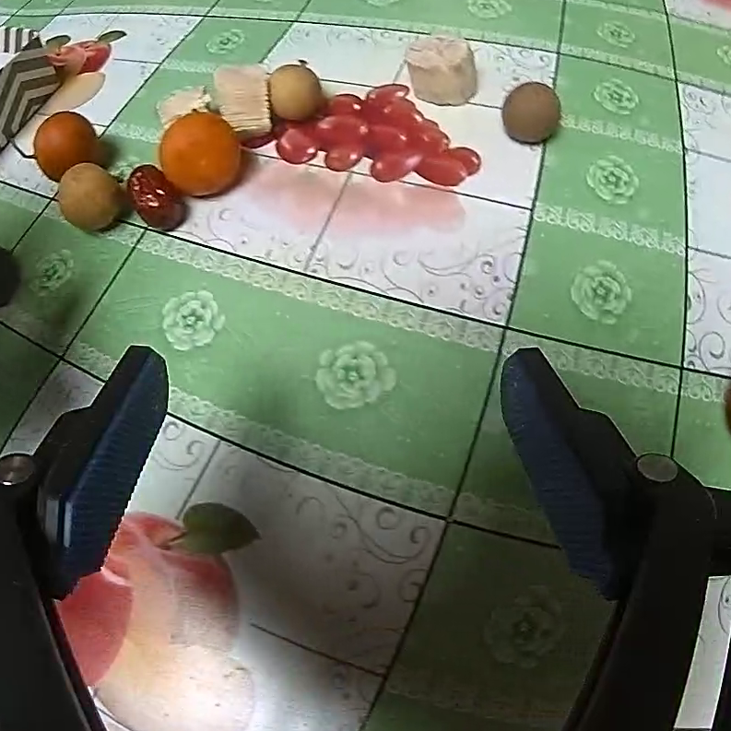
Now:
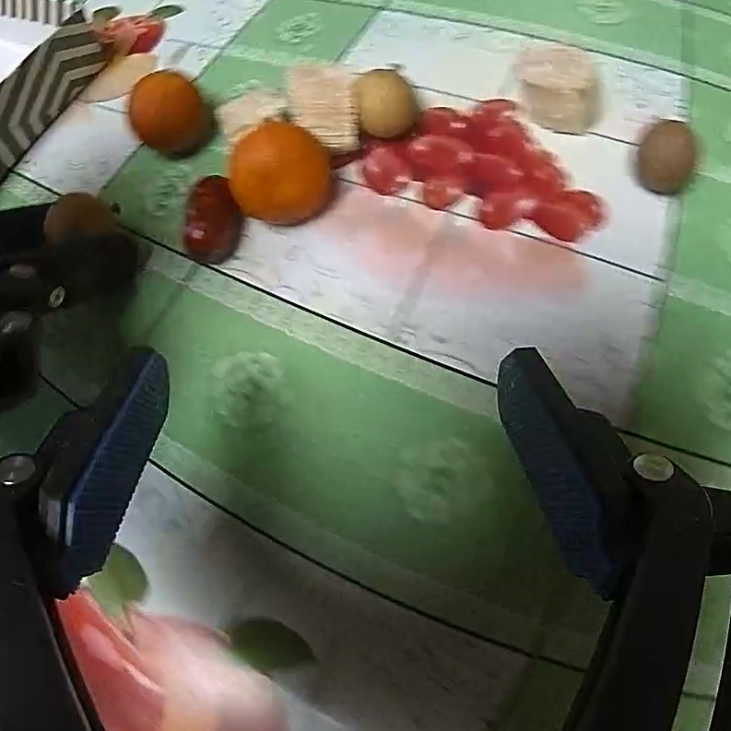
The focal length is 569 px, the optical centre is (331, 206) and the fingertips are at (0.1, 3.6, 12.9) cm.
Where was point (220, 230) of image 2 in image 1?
[161, 203]
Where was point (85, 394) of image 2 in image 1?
[59, 346]
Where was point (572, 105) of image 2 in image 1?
[450, 81]
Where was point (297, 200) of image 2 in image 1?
[217, 172]
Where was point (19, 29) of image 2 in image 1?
out of view
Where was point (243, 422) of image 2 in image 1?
[187, 346]
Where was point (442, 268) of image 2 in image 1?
[345, 214]
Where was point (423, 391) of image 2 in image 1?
[333, 307]
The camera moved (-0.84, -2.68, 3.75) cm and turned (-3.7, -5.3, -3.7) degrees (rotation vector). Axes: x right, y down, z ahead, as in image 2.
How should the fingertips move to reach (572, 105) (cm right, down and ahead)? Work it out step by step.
In image 1: (450, 81)
Lens distortion: significant, but it mostly cancels in the depth
Corrected for the turn = (450, 81) rotated by (3.7, 5.3, 3.7) degrees = (518, 48)
Disparity in y = 48 - 105 = -57 px
Pixels from centre = 48 - 206 = -158 px
Depth = (focal length · move down - pixels from centre · move ahead) / disparity = (569 · (-2.68) - (-158) · 3.75) / (-57) = (-1524.92 - (-592.5)) / (-57) = -932.42 / (-57) = 16.4 cm
Right of the camera ≈ 7.5 cm
Down from the camera ≈ -3.1 cm
From the fingertips = (right, down, depth) - fingertips = (7.5, -3.1, 16.4) - (0.1, 3.6, 12.9) = (7.4, -6.7, 3.5) cm
Would the fingertips close on that exact spot? no
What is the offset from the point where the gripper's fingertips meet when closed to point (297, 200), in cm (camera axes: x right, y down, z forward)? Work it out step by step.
In image 1: (217, 172)
Lens distortion: small
Corrected for the turn = (217, 172) rotated by (3.7, 5.3, 3.7) degrees = (274, 130)
Disparity in y = 130 - 200 = -70 px
Pixels from centre = 130 - 206 = -76 px
Depth = (focal length · move down - pixels from centre · move ahead) / disparity = (569 · (-2.68) - (-76) · 3.75) / (-70) = (-1524.92 - (-285)) / (-70) = -1239.92 / (-70) = 17.7 cm
Right of the camera = (x - centre x) · depth / focal length = (297 - 331) · 17.7 / 569 = -1.1 cm
Down from the camera = (y - centre y) · depth / focal length = (200 - 206) · 17.7 / 569 = -0.2 cm
From the fingertips = (right, down, depth) - fingertips = (-1.1, -0.2, 17.7) - (0.1, 3.6, 12.9) = (-1.2, -3.8, 4.8) cm
Would the fingertips close on that exact spot? no
